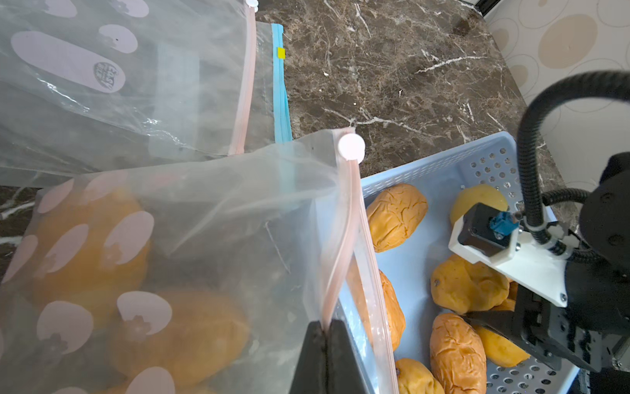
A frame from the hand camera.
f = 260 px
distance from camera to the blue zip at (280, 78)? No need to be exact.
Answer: 33 centimeters
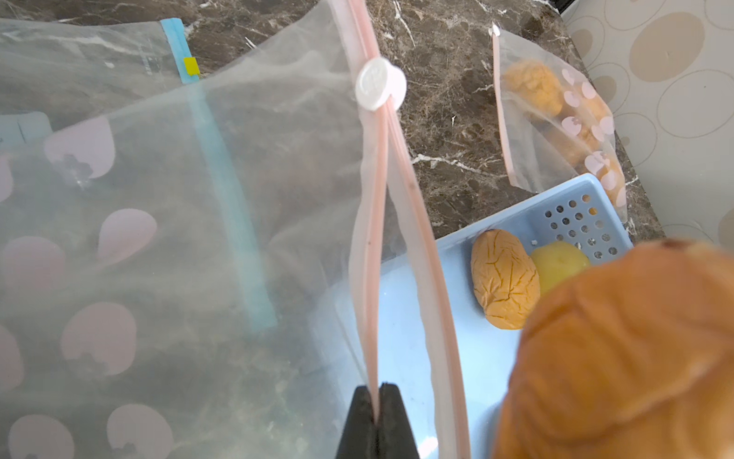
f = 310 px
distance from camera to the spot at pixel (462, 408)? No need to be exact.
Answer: 10 centimeters
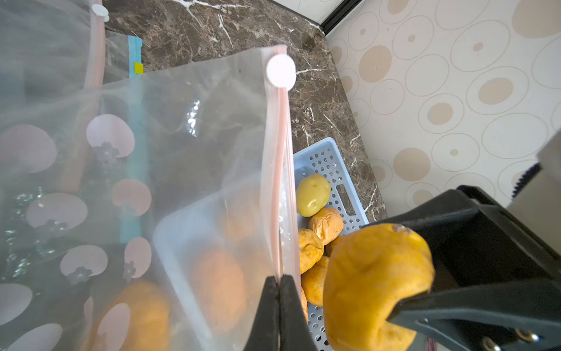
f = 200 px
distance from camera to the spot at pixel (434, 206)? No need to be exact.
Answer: 14 centimeters
